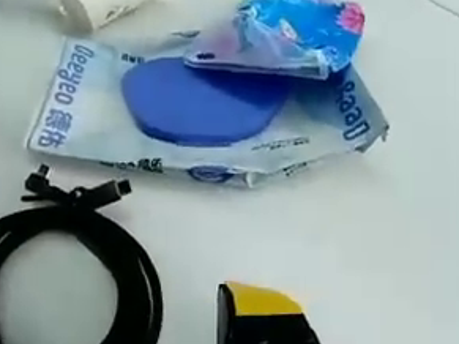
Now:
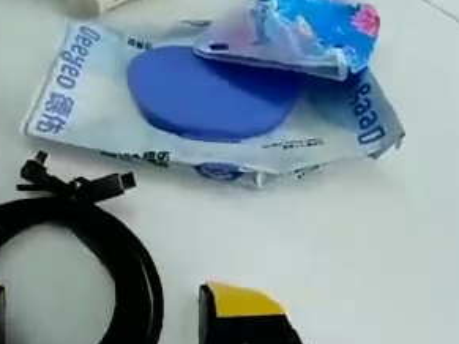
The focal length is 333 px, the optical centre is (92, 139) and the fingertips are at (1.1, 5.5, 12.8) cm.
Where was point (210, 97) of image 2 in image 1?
[201, 104]
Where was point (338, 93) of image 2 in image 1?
[325, 92]
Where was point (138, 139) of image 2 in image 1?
[133, 148]
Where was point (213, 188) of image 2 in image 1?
[205, 190]
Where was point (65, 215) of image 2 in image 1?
[69, 223]
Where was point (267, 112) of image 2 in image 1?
[255, 115]
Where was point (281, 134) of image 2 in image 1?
[269, 135]
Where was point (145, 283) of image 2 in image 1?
[145, 285]
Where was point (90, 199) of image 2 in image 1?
[90, 206]
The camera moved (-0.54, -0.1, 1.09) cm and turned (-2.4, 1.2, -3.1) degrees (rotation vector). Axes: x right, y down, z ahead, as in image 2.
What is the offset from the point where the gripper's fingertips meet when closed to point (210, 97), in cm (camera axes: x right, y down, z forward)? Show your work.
In image 1: (201, 104)
Lens distortion: too large to triangulate
Depth ~ 17.7 cm
Right of the camera ~ 6.6 cm
Down from the camera ~ -2.3 cm
Offset = (right, down, depth) - fingertips = (6.6, -2.3, 17.7) - (1.1, 5.5, 12.8) = (5.5, -7.8, 4.9) cm
Between the fingers? no
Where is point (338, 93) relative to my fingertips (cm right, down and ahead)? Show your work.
In image 1: (325, 92)
Lens distortion: too large to triangulate
Depth ~ 15.1 cm
Right of the camera ~ 14.0 cm
Down from the camera ~ -2.6 cm
Offset = (right, down, depth) - fingertips = (14.0, -2.6, 15.1) - (1.1, 5.5, 12.8) = (12.9, -8.1, 2.3) cm
Between the fingers? no
